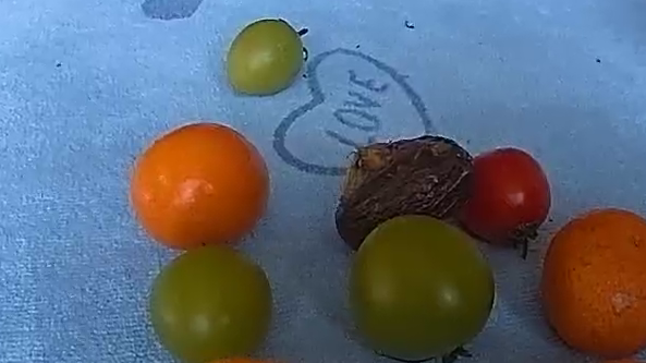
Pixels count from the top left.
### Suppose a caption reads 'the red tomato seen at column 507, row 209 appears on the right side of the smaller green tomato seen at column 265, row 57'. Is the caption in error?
No.

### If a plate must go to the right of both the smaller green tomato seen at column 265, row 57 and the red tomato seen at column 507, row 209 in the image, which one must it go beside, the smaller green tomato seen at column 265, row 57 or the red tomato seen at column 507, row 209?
The red tomato.

